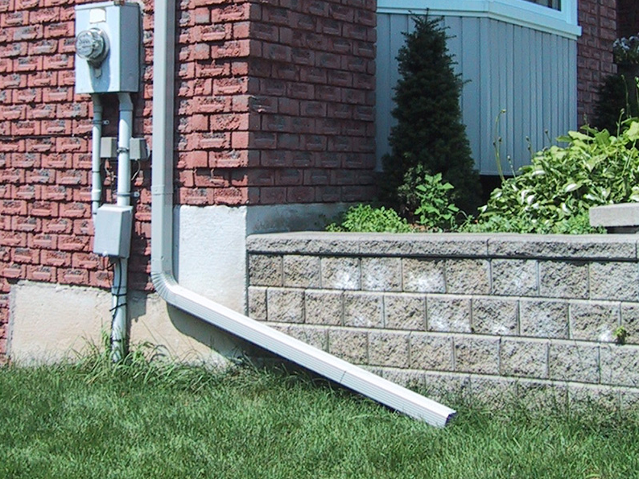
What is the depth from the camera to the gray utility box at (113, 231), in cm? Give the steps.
Opposite edges: (112, 204), (112, 257)
Actual span across the line of sight ≈ 29.5 cm
Span in the image = 257 − 204 = 53 px
Focal length ≈ 1000 px
Distance from the camera = focal length × actual span / span in the image = 1000 × 29.5 / 53 = 556.6 cm
